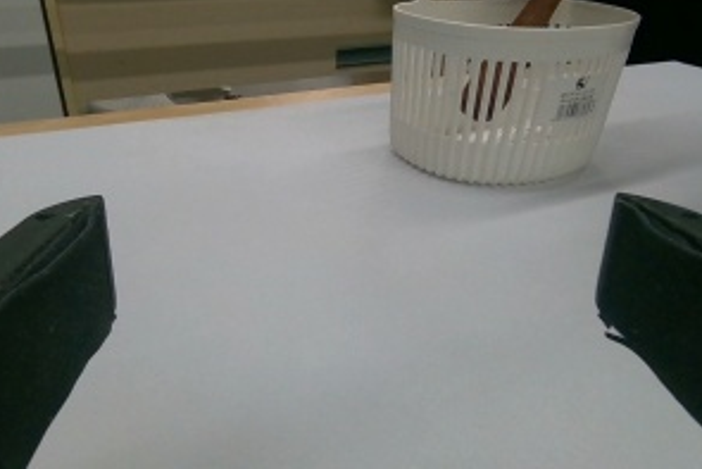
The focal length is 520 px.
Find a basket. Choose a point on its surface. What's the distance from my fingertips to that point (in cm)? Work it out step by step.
Where the fingertips would meet: at (342, 217), depth ≈ 11.4 cm
Basket: at (503, 89), depth ≈ 30.2 cm
Ahead = object depth - fingertip depth = 30.2 - 11.4 = 18.8 cm
Right of the fingertips ≈ 11.0 cm
Down from the fingertips ≈ -6.3 cm
Total distance = √(ahead² + right² + down²) = √(18.8² + 11.0² + (-6.3)²) = 22.7 cm
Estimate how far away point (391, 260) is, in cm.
26.4
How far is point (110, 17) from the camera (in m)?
1.322
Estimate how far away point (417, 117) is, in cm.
34.0
